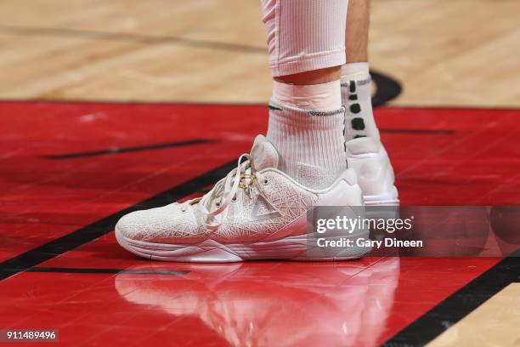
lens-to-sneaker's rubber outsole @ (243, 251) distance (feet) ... 6.9
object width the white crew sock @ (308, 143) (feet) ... 0.3
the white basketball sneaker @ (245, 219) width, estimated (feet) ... 0.4
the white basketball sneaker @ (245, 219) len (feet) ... 1.0
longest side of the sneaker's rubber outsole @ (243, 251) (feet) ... 1.0
